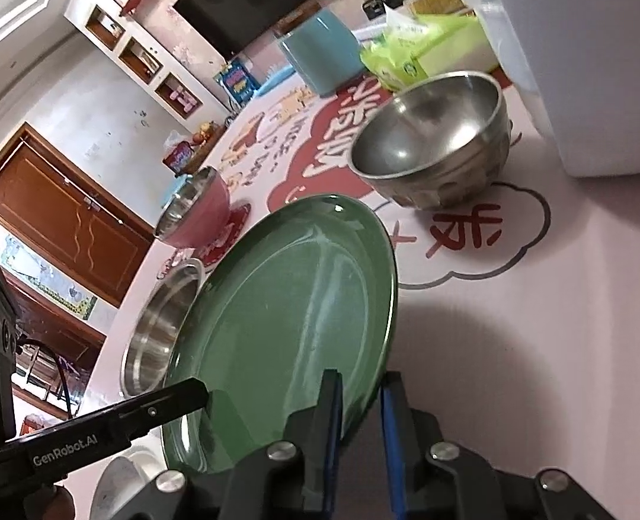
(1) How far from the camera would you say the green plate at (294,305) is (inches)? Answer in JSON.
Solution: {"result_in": 7.3}
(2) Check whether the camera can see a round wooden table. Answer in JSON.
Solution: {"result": false}
